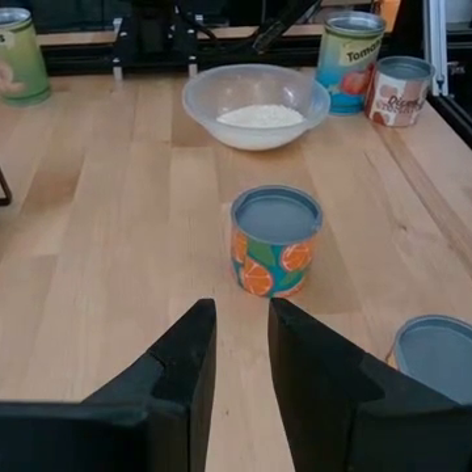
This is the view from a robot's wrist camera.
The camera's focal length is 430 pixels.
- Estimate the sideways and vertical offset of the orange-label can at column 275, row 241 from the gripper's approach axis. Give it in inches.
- It's 1.5 in right and 1.6 in down.
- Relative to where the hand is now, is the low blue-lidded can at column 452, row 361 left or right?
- The answer is right.
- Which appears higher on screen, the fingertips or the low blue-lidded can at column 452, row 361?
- In the photo, the fingertips appear higher than the low blue-lidded can at column 452, row 361.
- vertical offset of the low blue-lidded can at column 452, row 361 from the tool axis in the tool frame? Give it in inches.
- You'd move 3.9 in down.
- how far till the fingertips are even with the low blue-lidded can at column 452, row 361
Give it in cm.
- About 11.6 cm, forward only.
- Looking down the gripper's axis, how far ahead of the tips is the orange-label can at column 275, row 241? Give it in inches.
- Looks like 6.6 in.
